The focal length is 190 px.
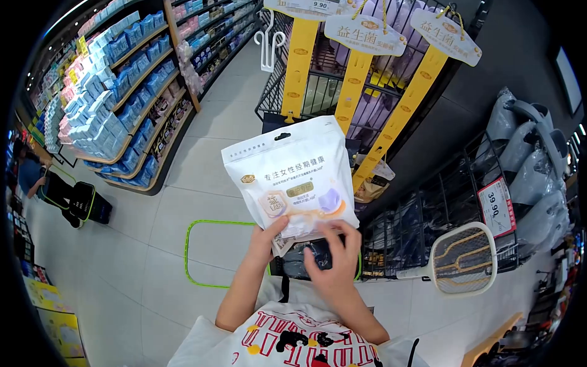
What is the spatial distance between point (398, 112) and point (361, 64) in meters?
0.185

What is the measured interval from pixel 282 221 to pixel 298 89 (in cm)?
31.7

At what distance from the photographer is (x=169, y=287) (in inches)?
43.34

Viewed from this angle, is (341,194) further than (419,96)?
No

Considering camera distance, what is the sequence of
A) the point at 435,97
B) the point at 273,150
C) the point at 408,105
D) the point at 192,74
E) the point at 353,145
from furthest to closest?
1. the point at 192,74
2. the point at 353,145
3. the point at 408,105
4. the point at 435,97
5. the point at 273,150

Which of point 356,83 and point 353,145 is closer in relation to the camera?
point 356,83

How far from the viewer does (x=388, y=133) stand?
20.52 inches

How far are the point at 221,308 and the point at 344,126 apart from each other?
0.554 metres

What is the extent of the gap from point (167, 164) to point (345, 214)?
184.1 centimetres

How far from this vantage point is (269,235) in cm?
32.8

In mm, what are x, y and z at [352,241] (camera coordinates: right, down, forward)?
(96, 96, 296)

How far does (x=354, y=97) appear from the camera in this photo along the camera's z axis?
435mm

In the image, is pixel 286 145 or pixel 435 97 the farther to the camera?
pixel 435 97

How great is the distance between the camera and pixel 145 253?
1219mm

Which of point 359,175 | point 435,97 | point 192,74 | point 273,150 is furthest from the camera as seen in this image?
point 192,74

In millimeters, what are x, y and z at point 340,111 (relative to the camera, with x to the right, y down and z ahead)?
(124, -191, 475)

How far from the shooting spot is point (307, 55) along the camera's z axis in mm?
355

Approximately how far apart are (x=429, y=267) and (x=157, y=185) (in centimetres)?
206.0

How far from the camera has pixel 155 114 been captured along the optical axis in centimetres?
132.8

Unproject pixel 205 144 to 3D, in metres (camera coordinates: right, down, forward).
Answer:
(-0.889, -0.391, 1.765)

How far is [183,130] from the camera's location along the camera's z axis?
1792 millimetres

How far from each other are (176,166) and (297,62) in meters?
1.717

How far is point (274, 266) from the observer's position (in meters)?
0.964
